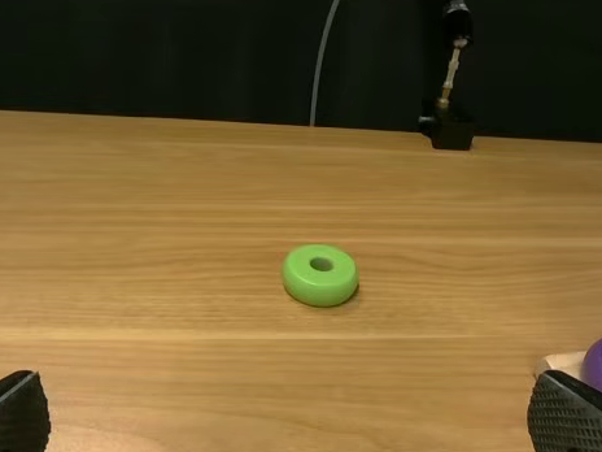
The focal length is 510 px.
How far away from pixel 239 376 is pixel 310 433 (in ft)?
0.17

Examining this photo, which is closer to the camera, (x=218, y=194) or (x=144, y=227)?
(x=144, y=227)

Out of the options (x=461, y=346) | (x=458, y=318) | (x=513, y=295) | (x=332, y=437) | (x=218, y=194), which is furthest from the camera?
(x=218, y=194)

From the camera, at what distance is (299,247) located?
40.1 cm

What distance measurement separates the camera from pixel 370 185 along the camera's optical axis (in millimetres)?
505

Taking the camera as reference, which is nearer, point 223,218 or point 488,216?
point 223,218

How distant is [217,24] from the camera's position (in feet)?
2.01

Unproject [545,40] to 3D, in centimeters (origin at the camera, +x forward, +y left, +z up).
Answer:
(67.9, -32.2, 24.4)

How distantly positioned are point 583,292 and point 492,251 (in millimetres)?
72

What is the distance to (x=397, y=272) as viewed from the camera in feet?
1.27

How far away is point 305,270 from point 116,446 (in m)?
0.16

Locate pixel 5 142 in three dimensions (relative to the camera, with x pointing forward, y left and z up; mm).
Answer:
(502, 300, 85)

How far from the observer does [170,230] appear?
401 mm

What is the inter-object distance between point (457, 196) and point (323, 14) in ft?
0.95

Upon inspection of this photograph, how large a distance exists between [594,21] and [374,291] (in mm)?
551

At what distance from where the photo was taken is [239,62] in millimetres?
639

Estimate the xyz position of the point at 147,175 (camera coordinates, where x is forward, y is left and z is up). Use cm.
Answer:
(47.2, 14.5, 4.7)

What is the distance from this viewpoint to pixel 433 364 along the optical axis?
31.1 cm

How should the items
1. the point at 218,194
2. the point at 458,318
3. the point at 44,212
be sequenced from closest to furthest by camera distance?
1. the point at 458,318
2. the point at 44,212
3. the point at 218,194

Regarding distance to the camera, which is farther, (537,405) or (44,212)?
(44,212)

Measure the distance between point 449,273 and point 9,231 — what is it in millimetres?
337

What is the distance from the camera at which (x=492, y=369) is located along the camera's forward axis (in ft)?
1.03

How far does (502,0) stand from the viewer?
2.120 feet
